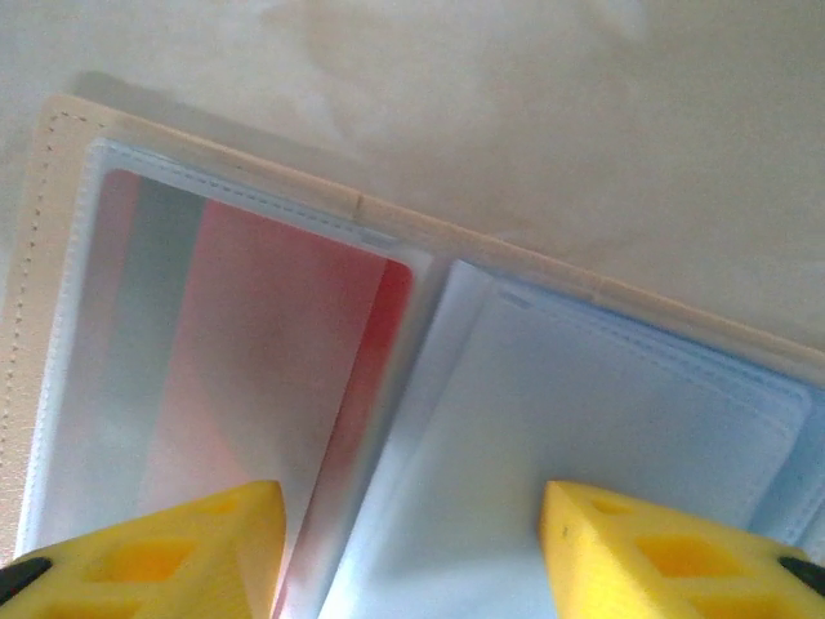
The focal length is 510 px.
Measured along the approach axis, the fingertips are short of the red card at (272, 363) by 9 mm.
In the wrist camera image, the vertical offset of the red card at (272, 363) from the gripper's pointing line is 25 mm up.
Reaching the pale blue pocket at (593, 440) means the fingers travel 31 mm right, 15 mm up and 1 mm forward.
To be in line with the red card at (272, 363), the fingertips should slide 26 mm left.
